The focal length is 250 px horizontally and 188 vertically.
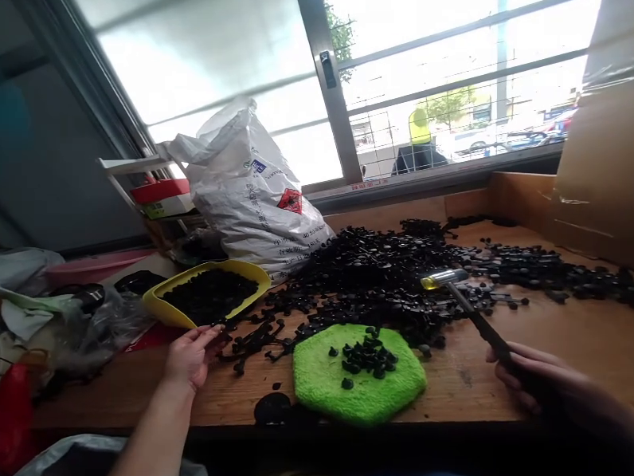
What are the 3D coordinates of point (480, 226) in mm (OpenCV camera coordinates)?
(558, -51, 912)

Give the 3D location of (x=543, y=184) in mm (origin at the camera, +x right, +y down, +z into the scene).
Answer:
(599, -187, 726)

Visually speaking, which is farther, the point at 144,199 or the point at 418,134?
the point at 418,134

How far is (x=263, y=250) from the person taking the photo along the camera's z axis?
0.673 metres

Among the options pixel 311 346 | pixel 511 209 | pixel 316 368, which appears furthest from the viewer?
pixel 511 209

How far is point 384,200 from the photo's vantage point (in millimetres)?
972

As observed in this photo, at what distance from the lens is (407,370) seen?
0.338 meters

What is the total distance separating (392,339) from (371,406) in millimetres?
134

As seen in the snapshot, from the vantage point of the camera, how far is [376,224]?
0.987 metres

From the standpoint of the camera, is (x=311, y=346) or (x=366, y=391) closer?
(x=366, y=391)

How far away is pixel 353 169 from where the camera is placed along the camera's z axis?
0.916m

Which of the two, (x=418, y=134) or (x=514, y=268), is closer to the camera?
(x=514, y=268)

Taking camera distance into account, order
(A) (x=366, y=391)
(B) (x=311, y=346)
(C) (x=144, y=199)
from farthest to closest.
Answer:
(C) (x=144, y=199) → (B) (x=311, y=346) → (A) (x=366, y=391)

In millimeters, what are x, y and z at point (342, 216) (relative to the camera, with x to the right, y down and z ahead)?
(95, -109, 986)

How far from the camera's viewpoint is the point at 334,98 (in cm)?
81.9

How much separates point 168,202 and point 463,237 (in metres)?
0.934

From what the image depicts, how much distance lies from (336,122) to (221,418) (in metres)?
1.007

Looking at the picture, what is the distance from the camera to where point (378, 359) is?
1.175 ft

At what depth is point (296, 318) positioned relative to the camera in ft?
1.741

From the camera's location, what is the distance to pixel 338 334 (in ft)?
1.420

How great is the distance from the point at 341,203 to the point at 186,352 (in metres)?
0.791

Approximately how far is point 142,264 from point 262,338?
0.574 m

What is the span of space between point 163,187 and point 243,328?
2.029ft
